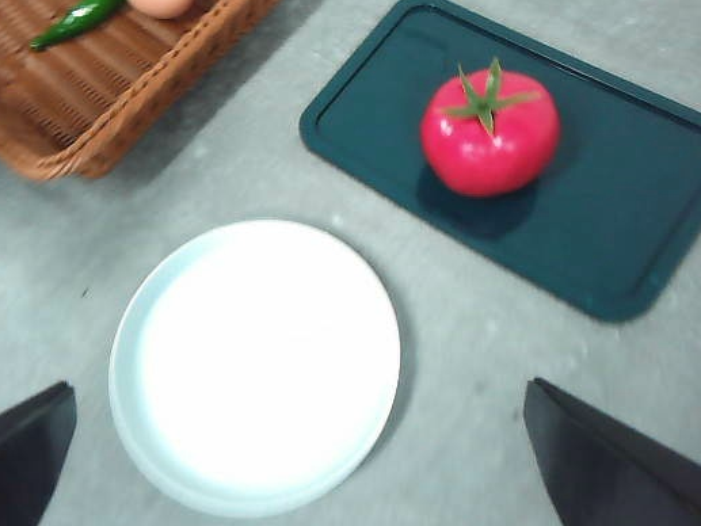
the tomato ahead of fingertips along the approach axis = 261 mm
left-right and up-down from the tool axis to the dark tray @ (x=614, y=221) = right by 202 mm, down by 52 mm
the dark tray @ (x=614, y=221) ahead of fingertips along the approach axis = 271 mm
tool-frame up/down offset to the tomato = up by 8 mm
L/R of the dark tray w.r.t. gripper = right
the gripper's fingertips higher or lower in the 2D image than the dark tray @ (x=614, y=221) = lower
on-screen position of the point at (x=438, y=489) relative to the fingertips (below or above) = below
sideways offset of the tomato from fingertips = right by 113 mm
